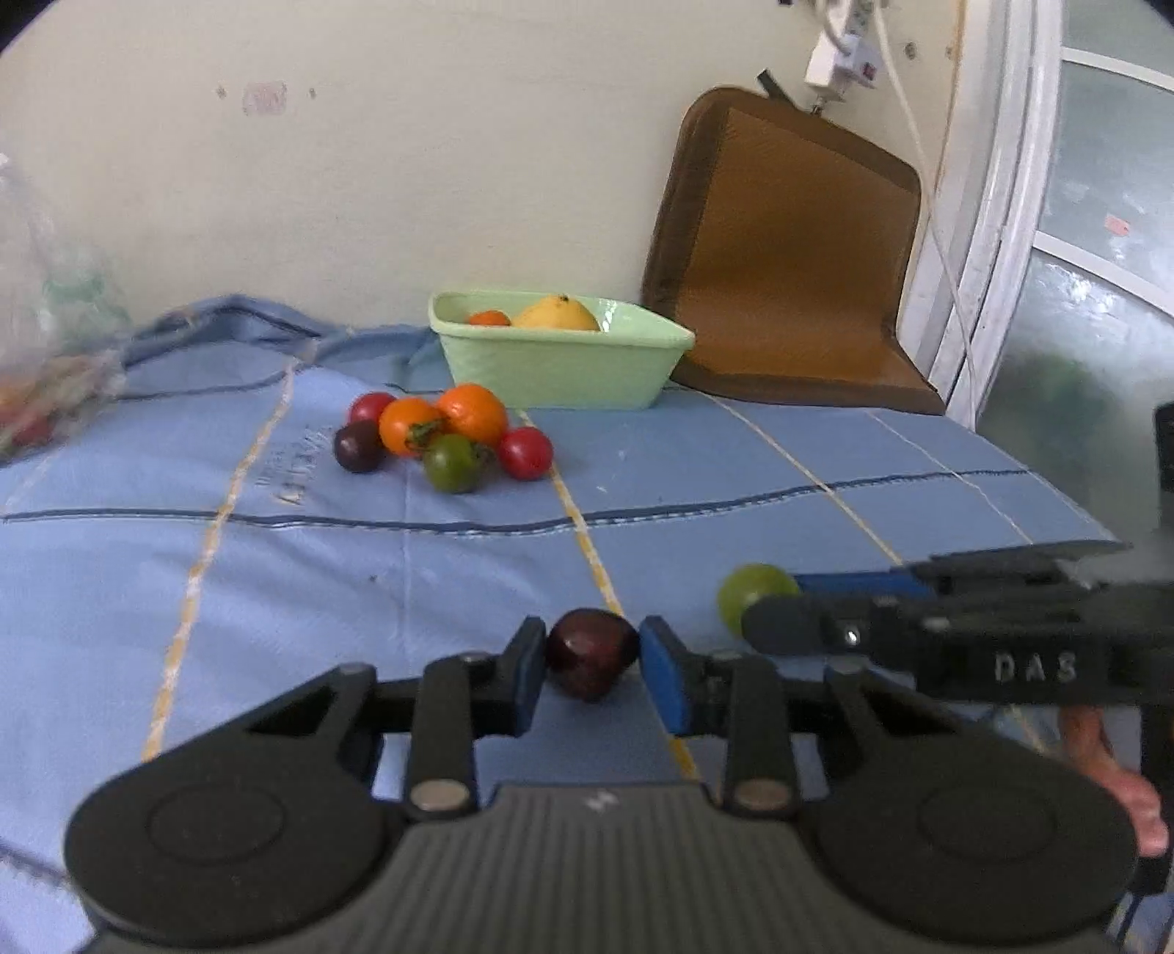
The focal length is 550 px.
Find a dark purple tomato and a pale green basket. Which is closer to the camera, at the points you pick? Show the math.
Dark purple tomato: at (591, 654), depth ≈ 14.2 cm
Pale green basket: at (558, 368), depth ≈ 32.2 cm
Depths: 14.2 < 32.2
Closer: dark purple tomato
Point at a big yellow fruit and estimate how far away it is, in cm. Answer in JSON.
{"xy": [556, 314], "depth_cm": 34.9}
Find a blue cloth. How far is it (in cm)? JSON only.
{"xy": [294, 573], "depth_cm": 17.8}
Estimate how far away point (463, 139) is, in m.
0.353
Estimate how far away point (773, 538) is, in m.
0.248
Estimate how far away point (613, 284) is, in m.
0.476
